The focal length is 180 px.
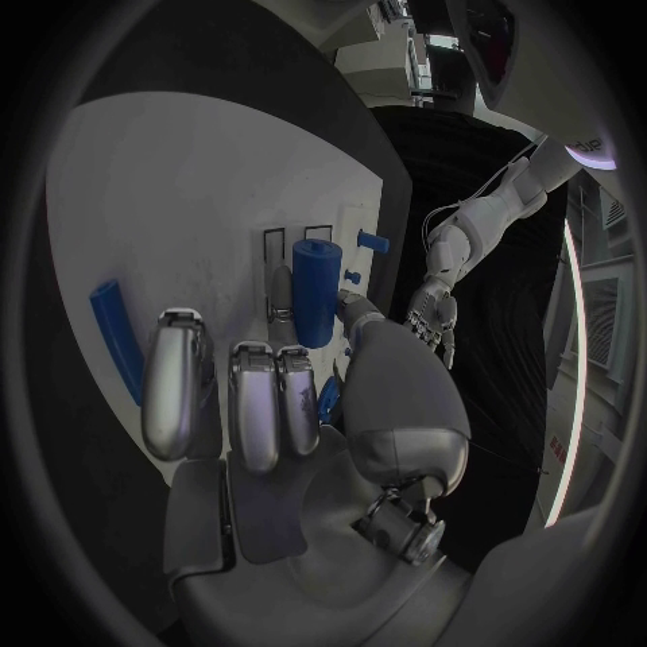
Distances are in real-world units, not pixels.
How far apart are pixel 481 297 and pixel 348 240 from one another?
112.5 centimetres

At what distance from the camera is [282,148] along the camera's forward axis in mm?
108

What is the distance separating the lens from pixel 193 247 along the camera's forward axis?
0.267 feet

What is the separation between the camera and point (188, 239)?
7.7 centimetres

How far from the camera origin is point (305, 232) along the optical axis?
0.132 meters

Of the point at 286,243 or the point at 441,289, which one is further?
the point at 441,289

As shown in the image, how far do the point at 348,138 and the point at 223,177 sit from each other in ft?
0.541

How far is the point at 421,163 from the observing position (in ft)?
3.178

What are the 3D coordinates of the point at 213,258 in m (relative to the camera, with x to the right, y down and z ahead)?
(-0.062, -0.031, 0.094)

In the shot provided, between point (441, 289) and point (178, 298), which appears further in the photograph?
point (441, 289)

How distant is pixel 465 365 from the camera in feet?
2.432

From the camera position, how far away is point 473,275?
0.876 meters

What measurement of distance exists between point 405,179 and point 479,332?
816 mm

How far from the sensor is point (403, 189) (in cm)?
44.8

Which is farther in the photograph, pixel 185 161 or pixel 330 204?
pixel 330 204

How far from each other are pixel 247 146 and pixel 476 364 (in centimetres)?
110.6

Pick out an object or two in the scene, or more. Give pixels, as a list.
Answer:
- blue bar [115,339]

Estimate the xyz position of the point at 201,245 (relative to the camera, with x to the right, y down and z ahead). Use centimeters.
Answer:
(-6.6, -3.4, 8.5)
